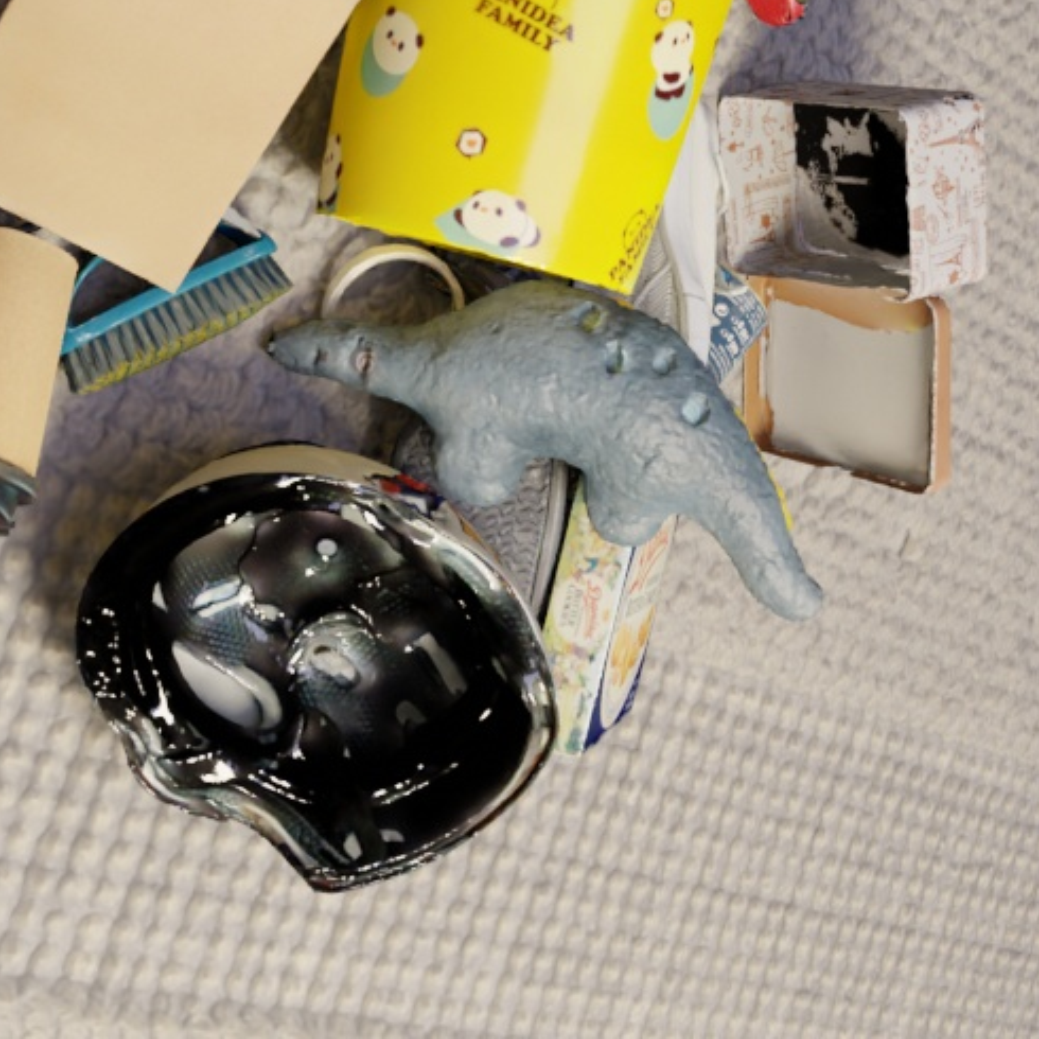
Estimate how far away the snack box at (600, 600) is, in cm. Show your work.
Opposite edges: (580, 481), (566, 754)
Physical size: about 17.4 cm
Size in the image = sqrt((580 - 566)^2 + (754 - 481)^2) = 273 px
Focal length: about 1950 px
Depth = focal length * physical size / size in the image = 1950 * 17.4 / 273 = 124.3 cm
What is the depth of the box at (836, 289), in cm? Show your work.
Opposite edges: (855, 85), (865, 480)
Physical size: about 26.6 cm
Size in the image = sqrt((865 - 855)^2 + (480 - 85)^2) = 395 px
Depth = focal length * physical size / size in the image = 1950 * 26.6 / 395 = 131.3 cm
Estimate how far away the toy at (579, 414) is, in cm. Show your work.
Opposite edges: (264, 347), (787, 526)
Physical size: about 31.7 cm
Size in the image = sqrt((787 - 264)^2 + (526 - 347)^2) = 553 px
Depth = focal length * physical size / size in the image = 1950 * 31.7 / 553 = 111.8 cm
